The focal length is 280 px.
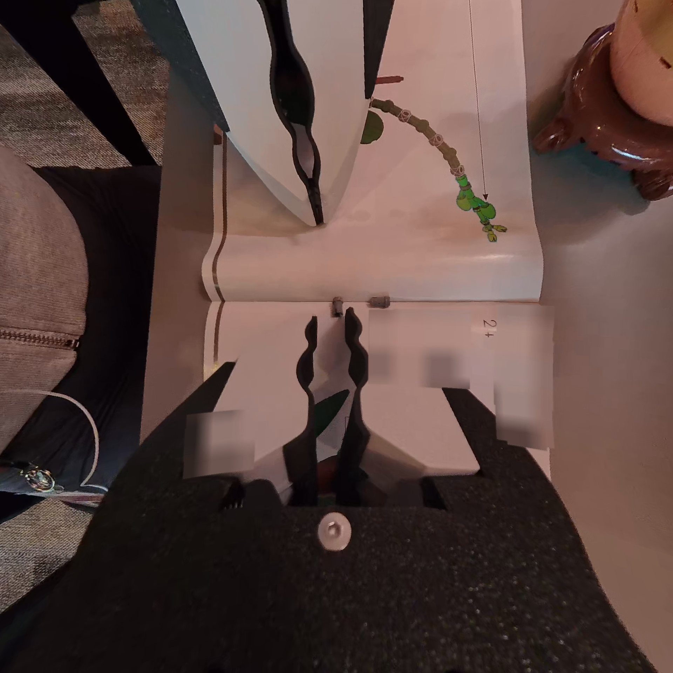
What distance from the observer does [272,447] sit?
0.067 meters

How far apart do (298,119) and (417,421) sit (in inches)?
6.96

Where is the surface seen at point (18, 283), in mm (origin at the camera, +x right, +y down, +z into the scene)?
(-211, -35, 187)

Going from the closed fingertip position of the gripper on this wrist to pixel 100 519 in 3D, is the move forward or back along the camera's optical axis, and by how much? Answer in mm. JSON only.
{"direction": "back", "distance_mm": 89}

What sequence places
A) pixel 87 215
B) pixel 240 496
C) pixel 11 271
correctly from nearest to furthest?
pixel 240 496 → pixel 11 271 → pixel 87 215

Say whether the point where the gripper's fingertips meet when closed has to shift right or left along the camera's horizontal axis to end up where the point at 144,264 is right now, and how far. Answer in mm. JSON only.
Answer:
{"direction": "left", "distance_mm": 198}

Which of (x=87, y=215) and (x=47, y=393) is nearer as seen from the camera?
(x=47, y=393)

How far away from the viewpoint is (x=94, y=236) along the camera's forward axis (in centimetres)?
24.9

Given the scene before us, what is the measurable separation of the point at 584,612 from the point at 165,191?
22.5 cm

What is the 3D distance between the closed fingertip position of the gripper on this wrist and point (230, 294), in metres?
0.060

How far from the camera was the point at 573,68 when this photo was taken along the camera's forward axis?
0.140 metres

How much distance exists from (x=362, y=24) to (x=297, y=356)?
0.120m

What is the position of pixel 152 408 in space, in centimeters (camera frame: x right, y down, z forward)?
(-10.0, 3.9, 15.3)

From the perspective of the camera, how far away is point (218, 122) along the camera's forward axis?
0.114 m

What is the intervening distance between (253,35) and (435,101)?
4.42 inches

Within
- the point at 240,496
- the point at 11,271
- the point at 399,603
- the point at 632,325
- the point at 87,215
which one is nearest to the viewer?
the point at 399,603

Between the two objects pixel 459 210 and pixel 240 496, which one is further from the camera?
pixel 459 210

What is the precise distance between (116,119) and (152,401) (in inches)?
15.58

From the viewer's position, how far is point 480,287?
15.1 centimetres

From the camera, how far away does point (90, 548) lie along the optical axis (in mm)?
50

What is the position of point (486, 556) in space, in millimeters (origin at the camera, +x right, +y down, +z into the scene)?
(25, 36, 46)

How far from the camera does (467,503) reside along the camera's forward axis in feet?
0.187

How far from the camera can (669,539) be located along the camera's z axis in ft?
0.441

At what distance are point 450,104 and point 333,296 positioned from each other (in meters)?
0.131

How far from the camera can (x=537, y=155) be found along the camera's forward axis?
157 mm

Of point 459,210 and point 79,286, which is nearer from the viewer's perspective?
point 459,210

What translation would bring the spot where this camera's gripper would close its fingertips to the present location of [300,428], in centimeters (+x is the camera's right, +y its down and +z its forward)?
(-0.8, 3.4, -7.2)
